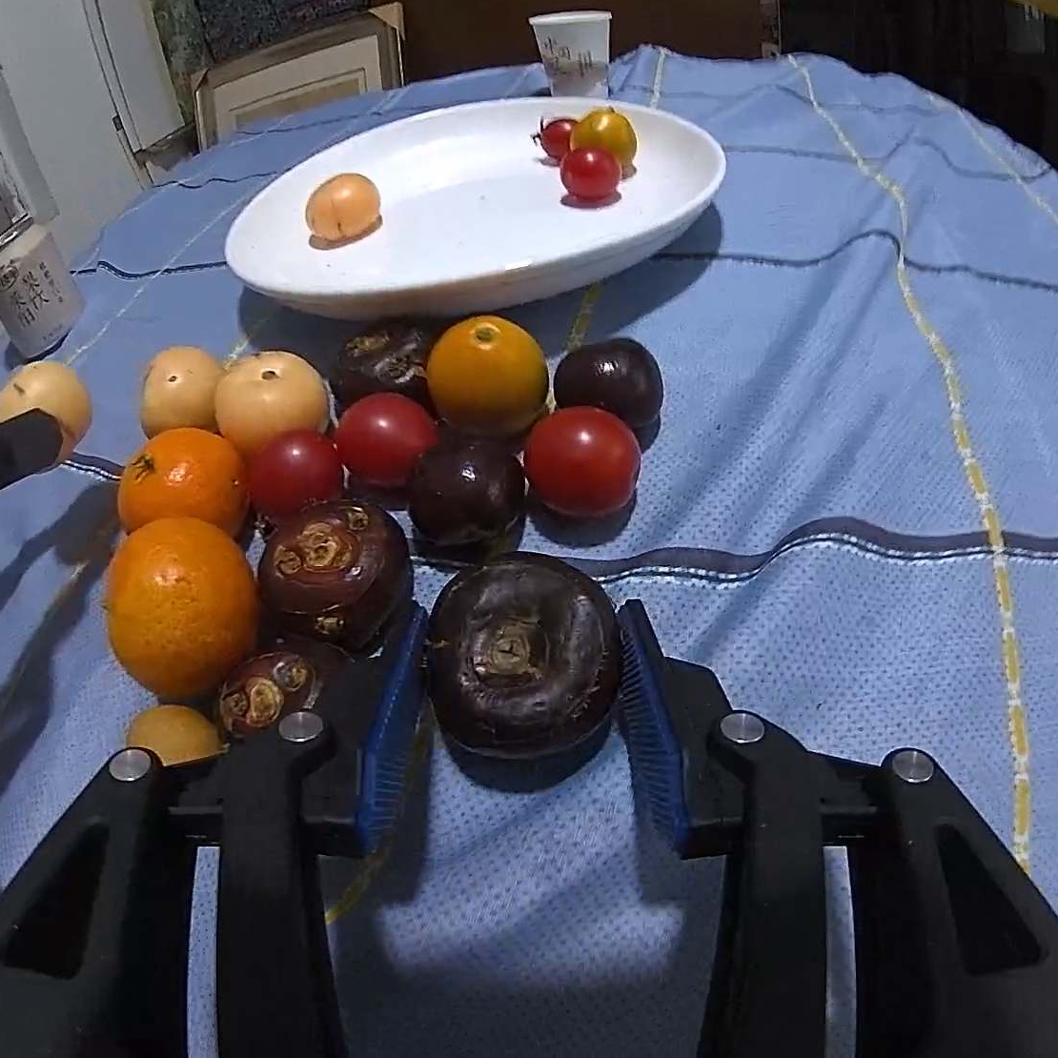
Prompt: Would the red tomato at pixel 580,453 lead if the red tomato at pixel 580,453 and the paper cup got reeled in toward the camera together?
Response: Yes

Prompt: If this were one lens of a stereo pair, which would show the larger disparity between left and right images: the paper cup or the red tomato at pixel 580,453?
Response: The red tomato

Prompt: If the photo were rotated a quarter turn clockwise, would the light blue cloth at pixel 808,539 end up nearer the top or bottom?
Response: Bottom

